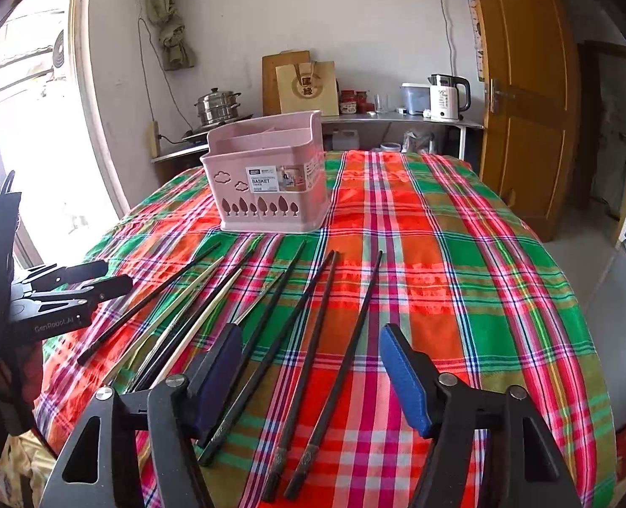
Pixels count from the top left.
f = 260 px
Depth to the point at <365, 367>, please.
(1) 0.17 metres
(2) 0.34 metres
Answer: (1)
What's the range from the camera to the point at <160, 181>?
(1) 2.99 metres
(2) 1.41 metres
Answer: (2)
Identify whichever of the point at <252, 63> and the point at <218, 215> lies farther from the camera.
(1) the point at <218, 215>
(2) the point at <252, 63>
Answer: (2)
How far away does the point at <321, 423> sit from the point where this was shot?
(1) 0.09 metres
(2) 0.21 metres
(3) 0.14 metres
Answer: (3)
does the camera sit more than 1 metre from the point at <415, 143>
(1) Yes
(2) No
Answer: (1)
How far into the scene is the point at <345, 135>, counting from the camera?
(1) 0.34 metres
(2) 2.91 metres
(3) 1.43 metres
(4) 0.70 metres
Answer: (3)
